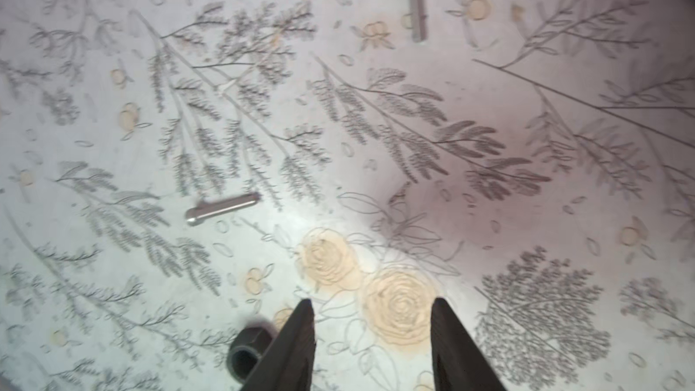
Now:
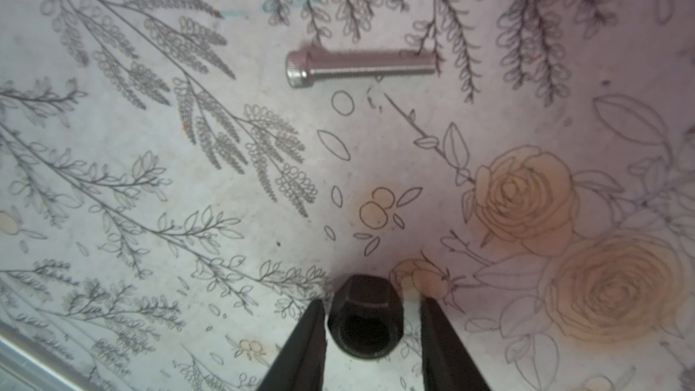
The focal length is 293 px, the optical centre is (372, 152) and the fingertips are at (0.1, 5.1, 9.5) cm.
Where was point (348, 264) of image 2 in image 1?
[248, 322]
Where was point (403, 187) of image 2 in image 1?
[264, 265]
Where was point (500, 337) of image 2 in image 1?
[351, 354]
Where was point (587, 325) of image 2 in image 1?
[398, 333]
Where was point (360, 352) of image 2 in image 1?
[243, 379]
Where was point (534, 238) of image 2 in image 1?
[342, 280]
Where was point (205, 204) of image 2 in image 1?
[165, 300]
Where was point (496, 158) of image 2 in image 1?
[304, 237]
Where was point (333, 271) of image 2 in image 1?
[241, 328]
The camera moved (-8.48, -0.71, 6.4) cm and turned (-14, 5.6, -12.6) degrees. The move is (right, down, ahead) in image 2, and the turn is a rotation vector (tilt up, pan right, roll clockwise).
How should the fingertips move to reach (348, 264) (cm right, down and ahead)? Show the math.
Same point in image 1: (248, 322)
Lens distortion: small
Without the rotation = (248, 322) rotated by (14, -5.6, 12.6) degrees = (201, 212)
Shift in x = 201 - 348 = -147 px
Pixels from centre = 201 - 372 = -171 px
Depth = (focal length * move right - pixels from centre * move ahead) / shift = (293 * (-8.48) - (-171) * 6.4) / (-147) = (-2484.64 - (-1094.4)) / (-147) = -1390.24 / (-147) = 9.5 cm
Right of the camera: about -0.8 cm
Down from the camera: about 3.4 cm
From the fingertips = (right, down, depth) - fingertips = (-0.8, 3.4, 9.5) - (0.1, 5.1, 9.5) = (-0.9, -1.7, 0.0) cm
Between the fingers? maybe
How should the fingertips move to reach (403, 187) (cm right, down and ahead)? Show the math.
Same point in image 1: (264, 265)
Lens distortion: small
Without the rotation = (264, 265) rotated by (14, -5.6, 12.6) degrees = (222, 164)
Shift in x = 222 - 403 = -181 px
Pixels from centre = 222 - 372 = -150 px
Depth = (focal length * move right - pixels from centre * move ahead) / shift = (293 * (-8.48) - (-150) * 6.4) / (-181) = (-2484.64 - (-960)) / (-181) = -1524.64 / (-181) = 8.4 cm
Right of the camera = (x - centre x) * depth / focal length = (403 - 372) * 8.4 / 293 = 0.9 cm
Down from the camera = (y - centre y) * depth / focal length = (187 - 152) * 8.4 / 293 = 1.0 cm
From the fingertips = (right, down, depth) - fingertips = (0.9, 1.0, 8.4) - (0.1, 5.1, 9.5) = (0.8, -4.1, -1.1) cm
Between the fingers? no
